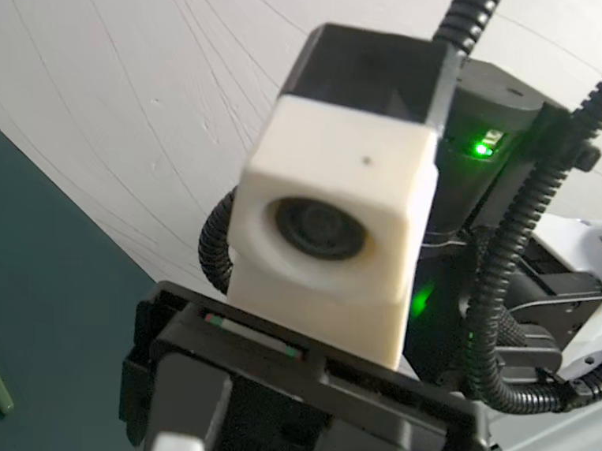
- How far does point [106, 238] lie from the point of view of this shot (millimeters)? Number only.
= 638
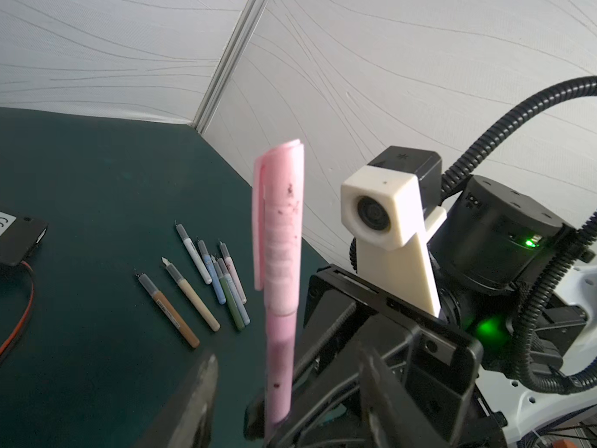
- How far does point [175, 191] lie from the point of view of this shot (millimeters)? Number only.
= 545
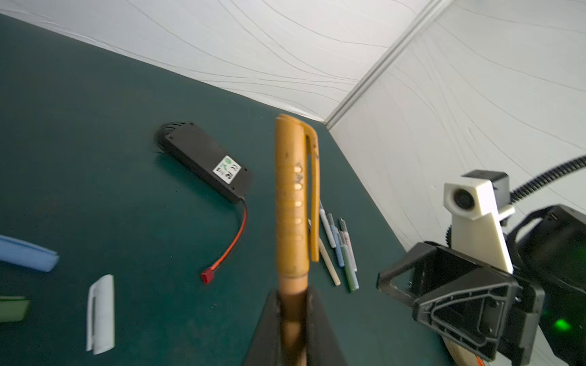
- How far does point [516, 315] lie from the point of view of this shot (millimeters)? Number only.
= 190
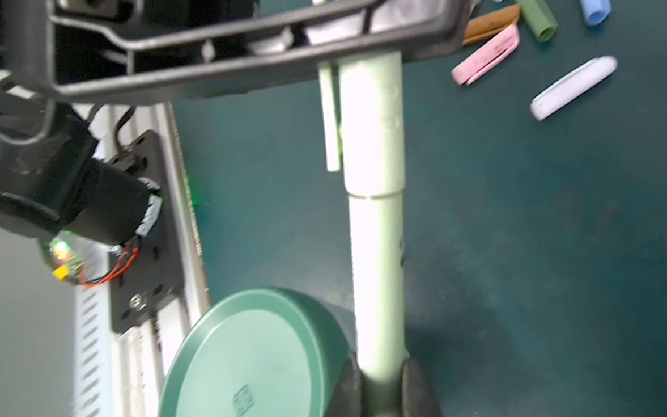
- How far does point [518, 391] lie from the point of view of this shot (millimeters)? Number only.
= 206
